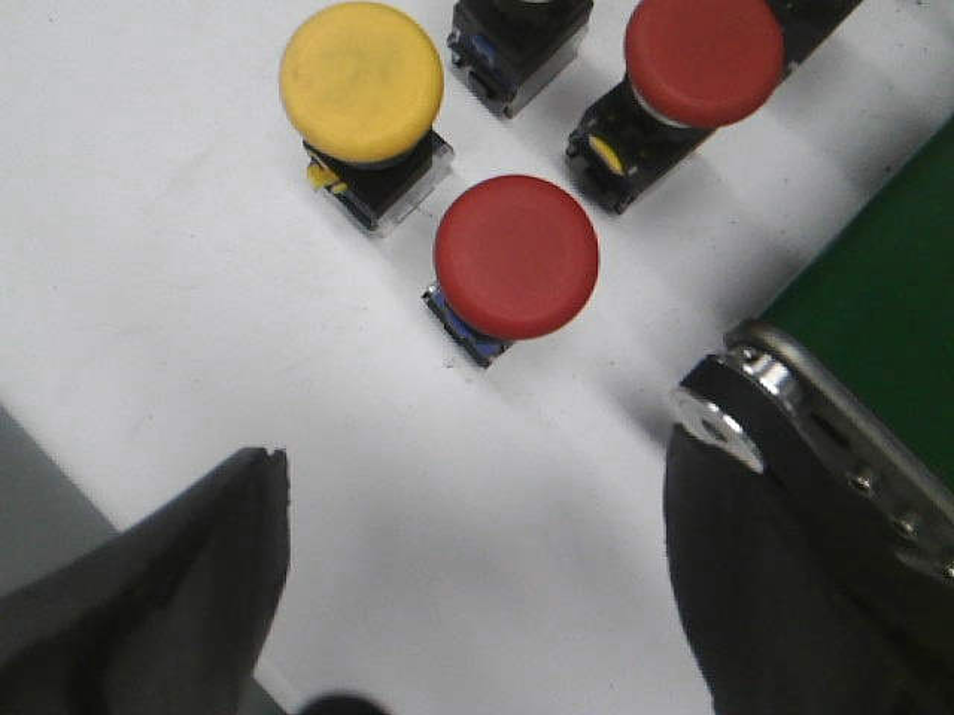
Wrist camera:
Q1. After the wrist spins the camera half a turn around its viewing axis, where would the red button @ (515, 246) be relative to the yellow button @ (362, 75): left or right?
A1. Left

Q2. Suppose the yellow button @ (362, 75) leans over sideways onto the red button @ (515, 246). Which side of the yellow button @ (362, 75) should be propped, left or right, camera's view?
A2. Right

